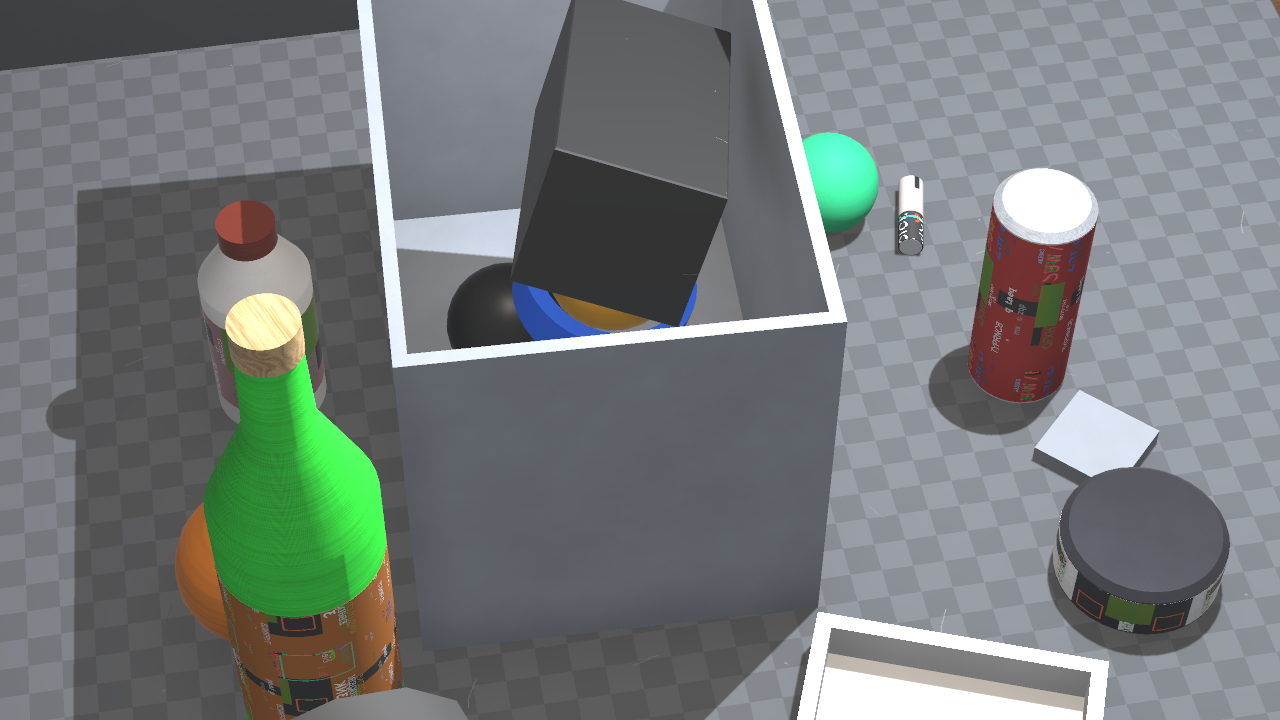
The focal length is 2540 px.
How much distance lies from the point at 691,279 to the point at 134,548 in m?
0.336

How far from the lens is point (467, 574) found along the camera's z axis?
1222 millimetres

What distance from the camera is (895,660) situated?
4.122ft

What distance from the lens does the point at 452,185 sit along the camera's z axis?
1437 millimetres

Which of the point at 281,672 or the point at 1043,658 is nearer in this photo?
the point at 281,672

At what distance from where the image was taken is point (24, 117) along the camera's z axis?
1509 millimetres

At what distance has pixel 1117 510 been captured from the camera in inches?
50.45

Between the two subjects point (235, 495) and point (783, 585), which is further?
point (783, 585)

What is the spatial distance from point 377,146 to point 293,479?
20.0cm

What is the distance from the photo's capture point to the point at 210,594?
122.0 cm

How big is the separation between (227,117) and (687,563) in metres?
0.451

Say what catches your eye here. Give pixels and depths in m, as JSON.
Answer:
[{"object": "tile", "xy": [1094, 439], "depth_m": 1.344}]

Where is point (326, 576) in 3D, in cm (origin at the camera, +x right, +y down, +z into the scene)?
(-13.4, 9.2, 108.2)

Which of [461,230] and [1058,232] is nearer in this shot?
[1058,232]

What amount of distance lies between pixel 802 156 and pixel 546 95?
159mm

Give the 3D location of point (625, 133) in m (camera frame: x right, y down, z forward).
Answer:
(-0.007, -0.105, 1.178)

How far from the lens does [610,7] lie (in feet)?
4.181

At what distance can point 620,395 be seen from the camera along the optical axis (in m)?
1.134
